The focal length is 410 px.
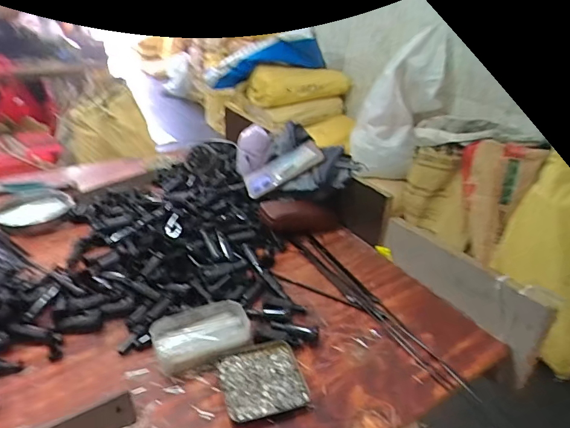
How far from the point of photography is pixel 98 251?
0.68 meters

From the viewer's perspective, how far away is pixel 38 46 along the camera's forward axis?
179.4cm

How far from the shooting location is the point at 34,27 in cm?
194.2

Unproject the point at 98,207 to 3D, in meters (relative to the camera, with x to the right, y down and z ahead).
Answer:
(-0.355, -0.013, 0.779)

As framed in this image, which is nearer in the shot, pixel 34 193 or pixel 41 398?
pixel 41 398

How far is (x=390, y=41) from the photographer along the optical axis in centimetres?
185.5

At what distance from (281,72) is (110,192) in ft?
4.89

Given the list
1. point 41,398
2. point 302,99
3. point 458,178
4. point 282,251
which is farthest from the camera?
point 302,99

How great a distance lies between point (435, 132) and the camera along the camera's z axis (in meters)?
1.58

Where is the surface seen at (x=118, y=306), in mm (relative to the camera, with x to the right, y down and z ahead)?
(-234, 129, 575)

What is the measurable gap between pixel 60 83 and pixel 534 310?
2.67 meters

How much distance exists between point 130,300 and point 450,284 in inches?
18.08

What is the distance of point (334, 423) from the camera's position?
0.45 m

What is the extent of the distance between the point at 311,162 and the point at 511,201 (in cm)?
90.3

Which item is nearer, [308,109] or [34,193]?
[34,193]

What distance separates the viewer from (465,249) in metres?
1.45

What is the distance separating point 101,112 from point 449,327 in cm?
156.1

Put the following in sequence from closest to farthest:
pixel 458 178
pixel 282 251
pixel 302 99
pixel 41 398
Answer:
pixel 41 398, pixel 282 251, pixel 458 178, pixel 302 99

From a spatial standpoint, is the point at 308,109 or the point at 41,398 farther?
the point at 308,109

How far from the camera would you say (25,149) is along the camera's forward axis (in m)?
1.60

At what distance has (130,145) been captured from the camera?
163.3cm

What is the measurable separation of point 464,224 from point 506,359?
956 millimetres

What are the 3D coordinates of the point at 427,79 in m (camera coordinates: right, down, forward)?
(0.592, -0.559, 1.707)
